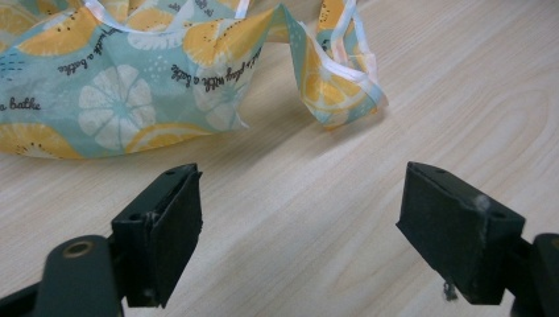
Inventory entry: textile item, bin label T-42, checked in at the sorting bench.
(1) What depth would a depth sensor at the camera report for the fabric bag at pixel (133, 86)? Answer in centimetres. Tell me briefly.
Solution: Somewhere near 12.9 cm.
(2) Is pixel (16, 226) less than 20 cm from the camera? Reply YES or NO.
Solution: YES
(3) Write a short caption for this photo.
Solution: A robot gripper faces a citrus-patterned fabric item on a wooden surface.
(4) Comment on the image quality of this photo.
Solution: The image is a little soft and grainy, but the main items are easy to make out.
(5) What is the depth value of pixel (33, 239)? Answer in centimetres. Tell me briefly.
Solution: Roughly 12.8 cm.
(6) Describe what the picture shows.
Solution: Two dark gripper fingers are open above a light wood-grain surface, with a blue-green fabric item printed with yellow and white citrus slices lying at the upper left.
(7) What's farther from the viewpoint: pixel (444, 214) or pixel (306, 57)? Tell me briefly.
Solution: Pixel (306, 57) is further.
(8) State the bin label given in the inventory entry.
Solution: T-42
